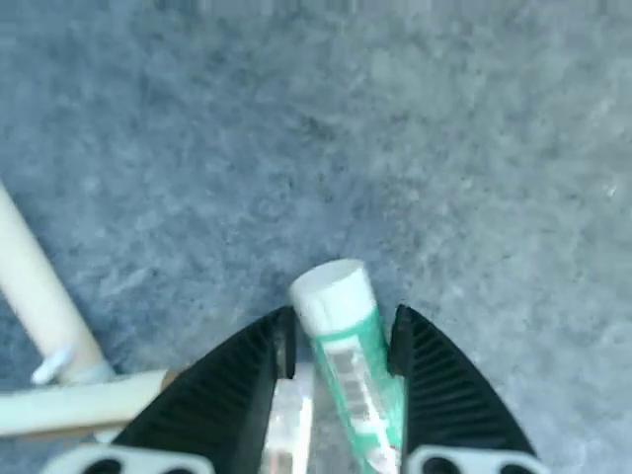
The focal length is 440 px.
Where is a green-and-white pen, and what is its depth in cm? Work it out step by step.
Location: (341, 337)
Opposite edges: (325, 380), (386, 359)
Apparent size = √((386 − 325)² + (380 − 359)²) = 65 px
Actual size ≈ 1.7 cm
Depth = focal length × actual size / apparent size = 440 × 1.7 / 65 = 11.5 cm
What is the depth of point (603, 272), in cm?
13.0
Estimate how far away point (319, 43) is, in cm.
11.3
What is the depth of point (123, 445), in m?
0.078
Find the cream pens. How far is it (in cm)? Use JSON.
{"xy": [39, 286], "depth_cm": 11.6}
